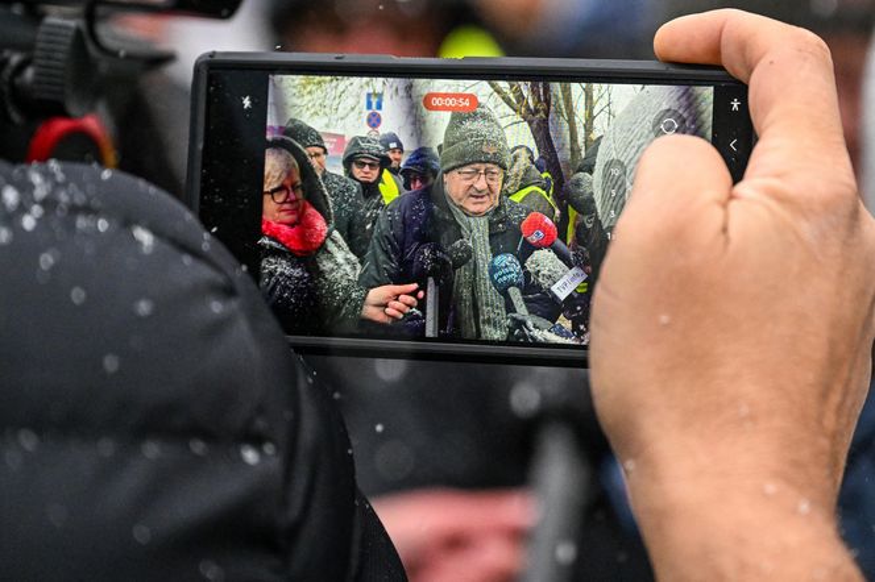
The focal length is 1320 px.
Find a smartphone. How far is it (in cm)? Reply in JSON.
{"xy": [435, 187], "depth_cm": 38.1}
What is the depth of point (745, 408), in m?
0.281
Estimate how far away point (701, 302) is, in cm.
28.4
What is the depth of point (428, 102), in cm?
37.9
